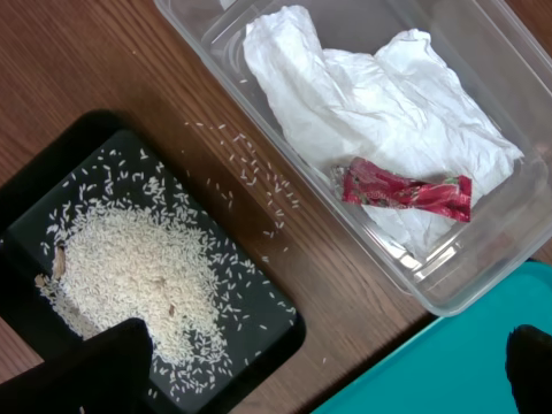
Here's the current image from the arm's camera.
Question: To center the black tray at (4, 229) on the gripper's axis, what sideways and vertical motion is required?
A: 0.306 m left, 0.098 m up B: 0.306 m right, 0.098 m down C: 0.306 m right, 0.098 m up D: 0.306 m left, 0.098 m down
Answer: D

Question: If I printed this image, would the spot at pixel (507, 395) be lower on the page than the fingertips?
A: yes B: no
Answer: A

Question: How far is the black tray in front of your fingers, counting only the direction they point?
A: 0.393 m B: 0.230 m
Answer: B

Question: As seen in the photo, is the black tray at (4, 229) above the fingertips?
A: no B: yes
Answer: B

